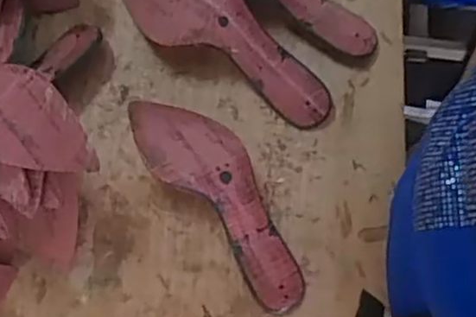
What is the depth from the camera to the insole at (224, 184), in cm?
64.6
